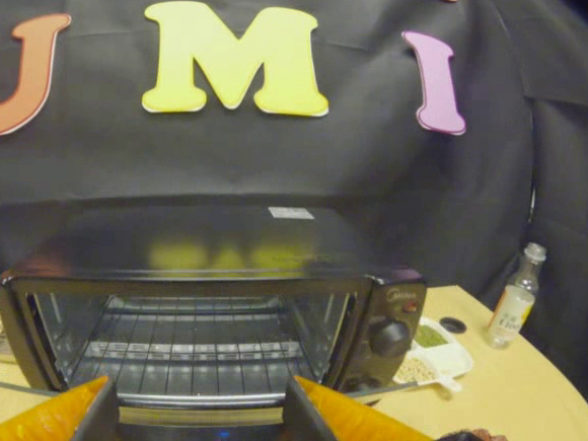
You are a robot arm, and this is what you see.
Which of the spot at column 178, row 250 or the spot at column 291, row 237 is the shorter distance from the camera?
the spot at column 178, row 250
Which of the toaster oven near column 207, row 296 or the control knob near column 389, row 339 is the shorter distance from the camera?
the toaster oven
Which of the spot at column 311, row 157 or the spot at column 483, row 272 is the shorter distance from the camera?
the spot at column 311, row 157
Which of the spot at column 169, row 192 or the spot at column 421, row 58 is the shorter distance from the camera?
the spot at column 169, row 192
how far away is the spot at column 193, row 133 from the camera in this shot
0.538m
how far away is the control knob near column 389, row 339 from the spot at column 178, row 250
0.191m
For the log: distance between the spot at column 421, row 58 and the toaster oven near column 207, row 296?
0.758m
